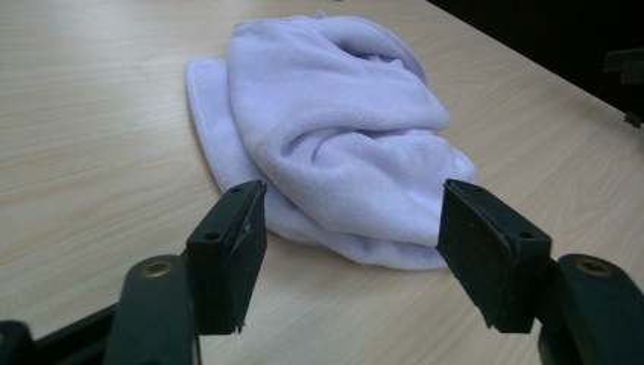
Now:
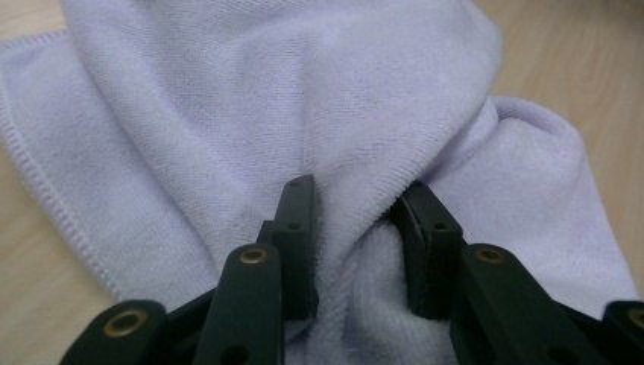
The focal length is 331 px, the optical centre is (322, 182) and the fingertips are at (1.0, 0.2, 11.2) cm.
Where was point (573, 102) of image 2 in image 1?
[580, 199]
